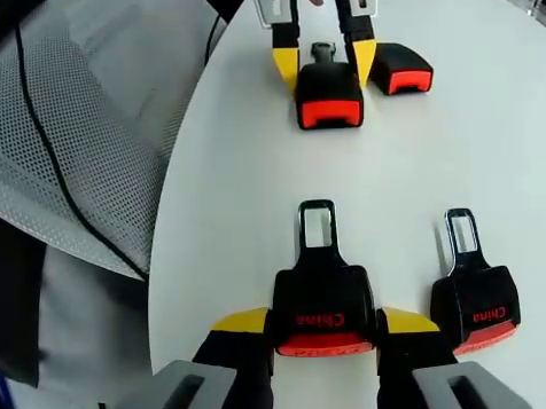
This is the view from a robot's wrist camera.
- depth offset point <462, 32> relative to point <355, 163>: 90 mm.
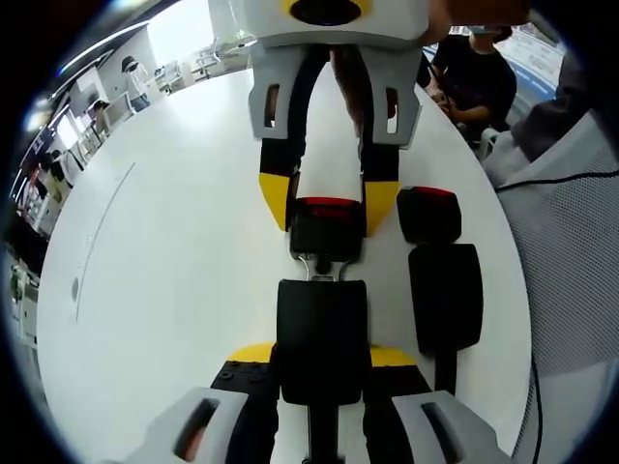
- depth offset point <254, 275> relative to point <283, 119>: 39 mm.
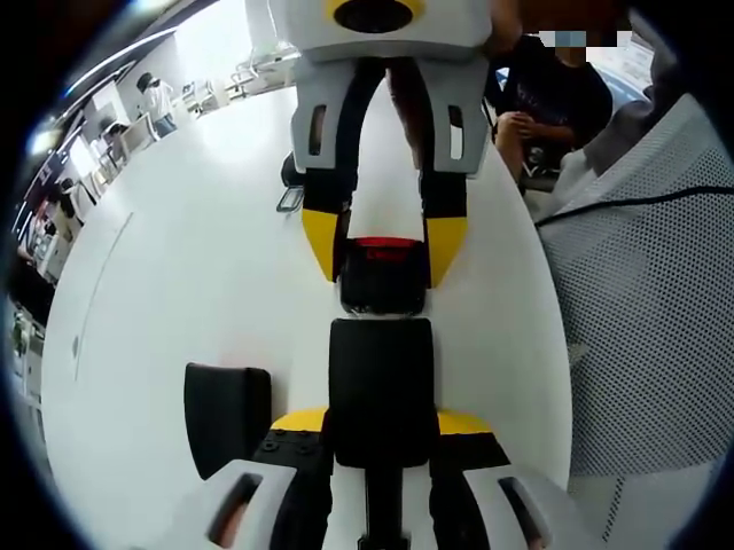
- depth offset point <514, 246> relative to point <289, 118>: -116 mm.
